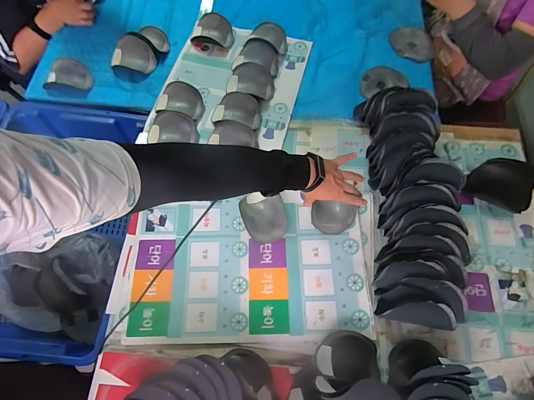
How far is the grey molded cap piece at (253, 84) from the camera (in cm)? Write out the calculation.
Edges: (229, 78), (274, 88)
Physical size ≈ 13.2 cm
Apparent size = √((274 - 229)² + (88 - 78)²) = 46 px
Focal length ≈ 280 px
Distance from the camera = focal length · physical size / apparent size = 280 · 13.2 / 46 = 80.3 cm
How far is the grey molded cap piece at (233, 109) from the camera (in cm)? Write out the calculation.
Edges: (211, 118), (262, 118)
Physical size ≈ 13.8 cm
Apparent size = 262 - 211 = 51 px
Distance from the camera = focal length · physical size / apparent size = 280 · 13.8 / 51 = 75.8 cm
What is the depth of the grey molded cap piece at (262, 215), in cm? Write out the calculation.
Edges: (260, 194), (261, 242)
Physical size ≈ 11.8 cm
Apparent size = √((261 - 260)² + (242 - 194)²) = 48 px
Distance from the camera = focal length · physical size / apparent size = 280 · 11.8 / 48 = 68.8 cm
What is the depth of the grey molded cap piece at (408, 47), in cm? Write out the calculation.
Edges: (389, 44), (432, 44)
Physical size ≈ 13.5 cm
Apparent size = 432 - 389 = 43 px
Distance from the camera = focal length · physical size / apparent size = 280 · 13.5 / 43 = 87.9 cm
